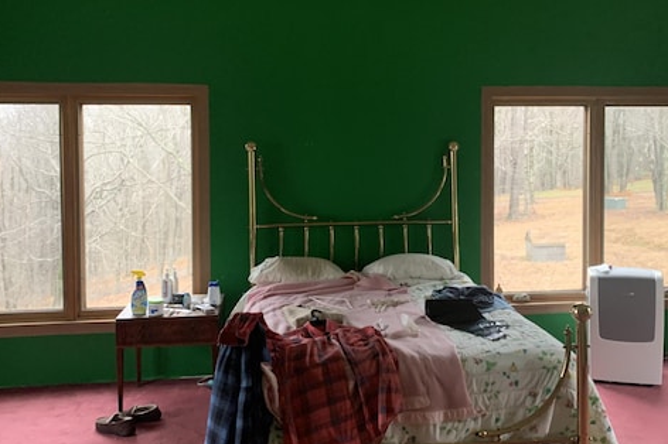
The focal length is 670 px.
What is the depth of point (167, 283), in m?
4.074
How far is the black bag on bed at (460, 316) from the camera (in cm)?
315.8
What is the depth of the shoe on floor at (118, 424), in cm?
354.7
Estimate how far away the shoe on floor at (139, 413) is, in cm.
369.3
